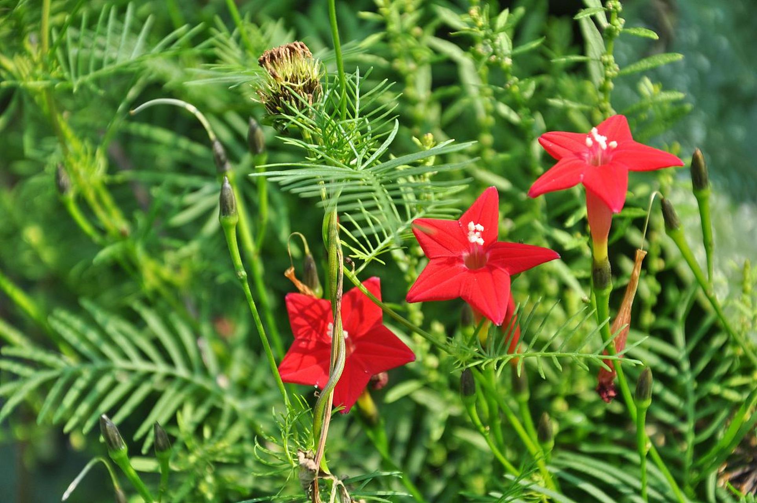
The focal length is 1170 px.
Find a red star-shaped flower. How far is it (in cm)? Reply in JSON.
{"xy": [598, 160], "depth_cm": 17.8}
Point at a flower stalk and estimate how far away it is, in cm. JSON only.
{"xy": [241, 272], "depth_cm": 17.8}
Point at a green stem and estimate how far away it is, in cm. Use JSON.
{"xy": [335, 336], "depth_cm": 16.9}
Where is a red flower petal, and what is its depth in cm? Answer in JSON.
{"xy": [644, 157], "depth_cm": 17.1}
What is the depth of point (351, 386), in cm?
18.1
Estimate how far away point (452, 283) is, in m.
0.172
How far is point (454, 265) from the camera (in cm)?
17.7
